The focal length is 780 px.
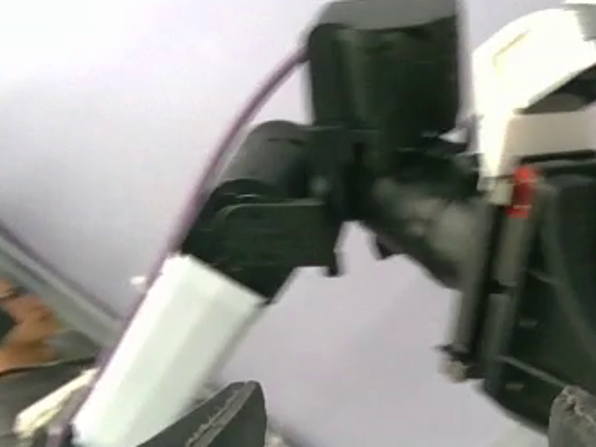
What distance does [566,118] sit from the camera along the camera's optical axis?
300 mm

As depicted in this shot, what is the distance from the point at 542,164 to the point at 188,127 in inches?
19.52

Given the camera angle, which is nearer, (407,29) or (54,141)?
(407,29)

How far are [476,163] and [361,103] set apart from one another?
5.8 cm

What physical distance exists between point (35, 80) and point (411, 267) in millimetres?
383

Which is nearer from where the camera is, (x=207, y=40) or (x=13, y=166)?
(x=207, y=40)

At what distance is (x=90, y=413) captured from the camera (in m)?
0.486

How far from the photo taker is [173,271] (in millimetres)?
415

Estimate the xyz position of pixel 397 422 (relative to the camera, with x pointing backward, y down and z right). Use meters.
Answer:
(-0.861, 0.225, 0.113)

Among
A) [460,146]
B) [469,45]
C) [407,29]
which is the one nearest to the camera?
[407,29]

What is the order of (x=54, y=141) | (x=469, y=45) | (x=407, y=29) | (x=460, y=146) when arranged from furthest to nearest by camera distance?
(x=54, y=141) → (x=469, y=45) → (x=460, y=146) → (x=407, y=29)

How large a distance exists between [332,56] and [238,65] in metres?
0.380

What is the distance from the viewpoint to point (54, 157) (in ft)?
2.530

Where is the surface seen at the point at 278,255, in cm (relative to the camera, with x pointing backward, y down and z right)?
(-38.6, 1.6, -0.8)

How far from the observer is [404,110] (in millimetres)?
343

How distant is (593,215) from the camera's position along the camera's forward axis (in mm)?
282

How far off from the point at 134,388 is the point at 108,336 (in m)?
0.367

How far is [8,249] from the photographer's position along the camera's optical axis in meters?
0.797

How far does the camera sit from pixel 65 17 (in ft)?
2.348

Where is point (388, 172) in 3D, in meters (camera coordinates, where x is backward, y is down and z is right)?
(-0.362, -0.023, 0.043)

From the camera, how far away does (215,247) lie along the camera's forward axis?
1.297ft

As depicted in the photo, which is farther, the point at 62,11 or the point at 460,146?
the point at 62,11

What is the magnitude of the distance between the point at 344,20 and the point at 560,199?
0.126m
